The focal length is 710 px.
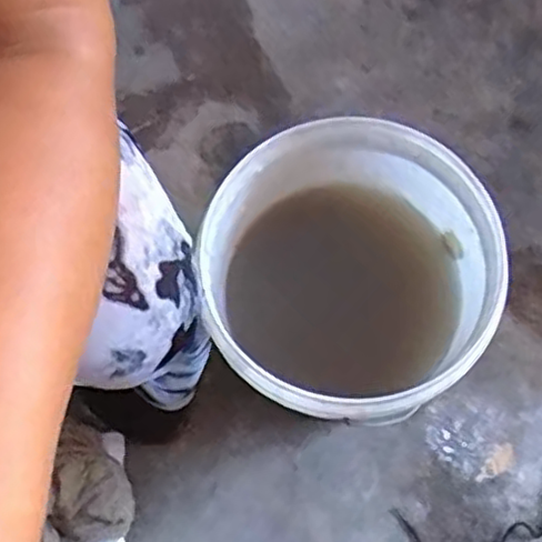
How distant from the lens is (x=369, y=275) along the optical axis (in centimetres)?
83.8

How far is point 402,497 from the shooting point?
0.750 metres

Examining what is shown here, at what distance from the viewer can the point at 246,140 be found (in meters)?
0.904

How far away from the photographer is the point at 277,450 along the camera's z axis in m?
0.765

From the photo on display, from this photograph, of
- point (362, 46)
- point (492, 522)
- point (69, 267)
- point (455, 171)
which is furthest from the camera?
point (362, 46)

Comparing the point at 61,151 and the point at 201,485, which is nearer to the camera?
the point at 61,151

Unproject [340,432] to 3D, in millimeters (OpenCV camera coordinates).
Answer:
(75, 175, 764)

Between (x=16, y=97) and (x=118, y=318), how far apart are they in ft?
0.346

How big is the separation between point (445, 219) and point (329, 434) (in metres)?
0.267

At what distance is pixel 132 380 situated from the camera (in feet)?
1.183

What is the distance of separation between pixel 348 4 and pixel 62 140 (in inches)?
29.40

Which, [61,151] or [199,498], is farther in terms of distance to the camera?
[199,498]

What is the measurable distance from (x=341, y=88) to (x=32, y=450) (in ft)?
2.431

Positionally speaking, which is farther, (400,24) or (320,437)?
(400,24)

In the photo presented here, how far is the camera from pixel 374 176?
0.693 meters

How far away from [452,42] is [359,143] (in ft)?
1.221

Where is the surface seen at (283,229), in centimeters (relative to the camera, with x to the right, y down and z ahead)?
(1.6, -5.1, 88.3)

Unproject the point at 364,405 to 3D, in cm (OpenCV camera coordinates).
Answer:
(7.4, 10.6, 55.4)

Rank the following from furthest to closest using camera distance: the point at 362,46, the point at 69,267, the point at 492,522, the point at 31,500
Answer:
the point at 362,46, the point at 492,522, the point at 69,267, the point at 31,500

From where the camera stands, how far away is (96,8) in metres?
0.299

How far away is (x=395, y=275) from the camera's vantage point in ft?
2.677

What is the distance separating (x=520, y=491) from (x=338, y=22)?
0.617 m

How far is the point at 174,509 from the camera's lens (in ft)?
2.479
